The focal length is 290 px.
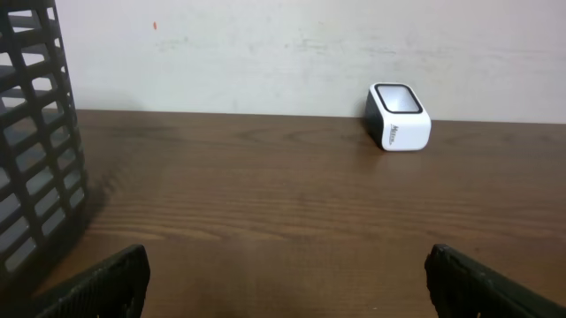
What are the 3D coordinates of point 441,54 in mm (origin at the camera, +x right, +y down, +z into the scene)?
(313, -209, 567)

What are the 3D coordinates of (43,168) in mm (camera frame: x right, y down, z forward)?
(-205, 8, 241)

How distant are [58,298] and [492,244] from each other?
399 millimetres

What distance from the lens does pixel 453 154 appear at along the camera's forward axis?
508 mm

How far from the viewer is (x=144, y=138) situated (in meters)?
0.497

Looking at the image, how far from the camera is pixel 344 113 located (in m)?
0.623

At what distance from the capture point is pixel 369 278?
28.2 centimetres

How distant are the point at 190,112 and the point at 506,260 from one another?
0.565 m

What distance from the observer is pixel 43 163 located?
0.241 metres

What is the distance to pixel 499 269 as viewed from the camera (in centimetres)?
29.7

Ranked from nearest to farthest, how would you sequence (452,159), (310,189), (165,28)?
(310,189) < (452,159) < (165,28)

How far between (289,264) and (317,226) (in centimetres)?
6.5

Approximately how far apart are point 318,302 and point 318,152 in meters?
0.270

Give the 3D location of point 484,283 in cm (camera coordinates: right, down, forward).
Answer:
(4.7, 2.9, 6.7)

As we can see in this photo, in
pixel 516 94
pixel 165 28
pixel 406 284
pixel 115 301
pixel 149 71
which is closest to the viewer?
pixel 115 301

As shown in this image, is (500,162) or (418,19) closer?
(500,162)

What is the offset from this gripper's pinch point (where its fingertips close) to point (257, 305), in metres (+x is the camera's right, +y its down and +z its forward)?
(-0.023, 0.095, 0.158)

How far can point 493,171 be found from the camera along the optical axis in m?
0.463

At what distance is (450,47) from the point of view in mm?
561

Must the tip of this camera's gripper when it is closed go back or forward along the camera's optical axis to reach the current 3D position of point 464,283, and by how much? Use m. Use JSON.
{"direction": "back", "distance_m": 0.024}

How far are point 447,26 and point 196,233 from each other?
573mm

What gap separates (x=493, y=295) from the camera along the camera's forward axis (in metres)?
0.063

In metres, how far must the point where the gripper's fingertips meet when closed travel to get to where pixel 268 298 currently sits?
0.188

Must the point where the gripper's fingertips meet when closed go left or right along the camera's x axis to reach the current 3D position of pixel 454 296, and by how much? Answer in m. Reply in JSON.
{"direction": "right", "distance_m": 0.046}

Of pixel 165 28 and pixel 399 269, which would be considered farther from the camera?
pixel 165 28

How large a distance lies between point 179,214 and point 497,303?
33.4cm

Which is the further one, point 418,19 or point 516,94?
point 516,94
